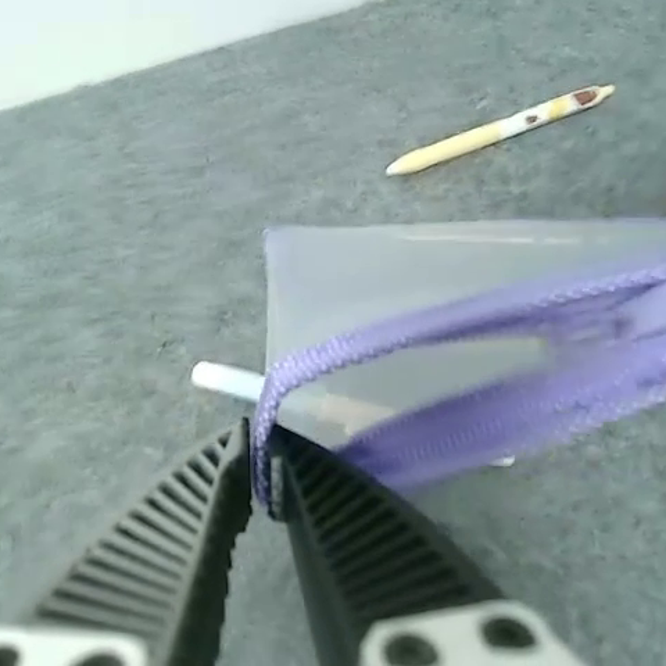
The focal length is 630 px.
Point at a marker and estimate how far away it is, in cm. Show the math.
Pixel: (568, 104)
Edges: (386, 172), (614, 88)
Size in the image = sqrt((614 - 386)^2 + (172 - 88)^2) = 243 px
Real size ≈ 14.6 cm
Depth = focal length * real size / size in the image = 630 * 14.6 / 243 = 37.9 cm
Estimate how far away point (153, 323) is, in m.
0.310
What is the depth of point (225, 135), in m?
0.381
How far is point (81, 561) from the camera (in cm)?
8.9
